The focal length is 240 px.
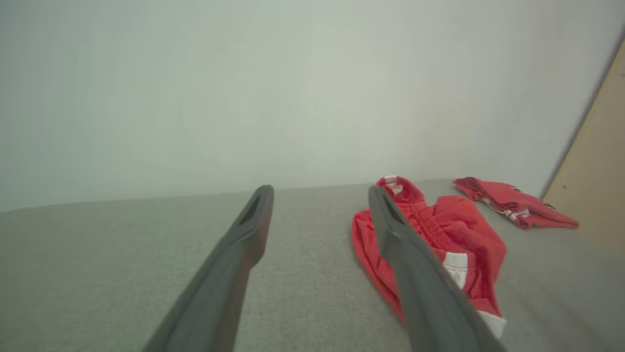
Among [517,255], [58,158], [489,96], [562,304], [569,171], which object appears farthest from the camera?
[569,171]

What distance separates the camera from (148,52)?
43.7 centimetres

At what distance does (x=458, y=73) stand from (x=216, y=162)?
2.352 ft

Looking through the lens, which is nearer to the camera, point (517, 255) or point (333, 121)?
point (517, 255)

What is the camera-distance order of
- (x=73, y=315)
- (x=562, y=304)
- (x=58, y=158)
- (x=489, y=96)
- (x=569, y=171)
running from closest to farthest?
(x=73, y=315)
(x=562, y=304)
(x=58, y=158)
(x=489, y=96)
(x=569, y=171)

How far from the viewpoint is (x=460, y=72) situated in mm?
682

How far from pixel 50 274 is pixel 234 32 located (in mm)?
467

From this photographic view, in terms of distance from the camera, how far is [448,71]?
2.196ft

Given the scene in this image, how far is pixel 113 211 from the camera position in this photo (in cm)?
33.5

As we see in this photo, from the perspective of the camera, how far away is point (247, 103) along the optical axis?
531 millimetres

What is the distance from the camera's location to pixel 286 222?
0.345 meters

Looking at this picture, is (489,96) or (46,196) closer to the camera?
(46,196)

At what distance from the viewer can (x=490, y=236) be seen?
9.55 inches

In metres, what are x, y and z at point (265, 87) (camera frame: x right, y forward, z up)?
(-0.100, 0.529, 0.184)

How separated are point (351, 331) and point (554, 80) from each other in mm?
1175

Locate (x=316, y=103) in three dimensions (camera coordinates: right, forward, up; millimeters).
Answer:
(14, 582, 161)

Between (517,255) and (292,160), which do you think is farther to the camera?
(292,160)

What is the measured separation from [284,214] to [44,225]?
0.321 m

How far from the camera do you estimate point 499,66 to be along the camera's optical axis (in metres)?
0.721

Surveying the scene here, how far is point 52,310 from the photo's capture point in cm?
19.4

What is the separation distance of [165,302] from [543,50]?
1192 mm

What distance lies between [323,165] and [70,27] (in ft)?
1.910

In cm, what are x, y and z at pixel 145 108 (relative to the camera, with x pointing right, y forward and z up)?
(-33.2, 47.1, 12.3)
